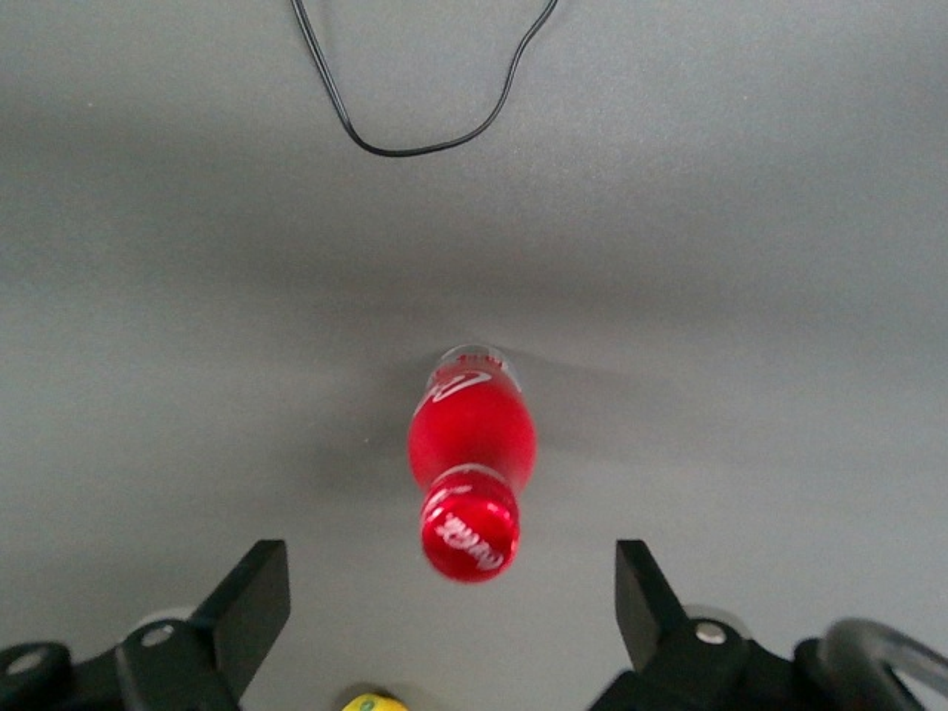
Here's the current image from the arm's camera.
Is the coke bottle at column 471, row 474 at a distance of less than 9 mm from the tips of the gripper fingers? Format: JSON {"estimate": false}
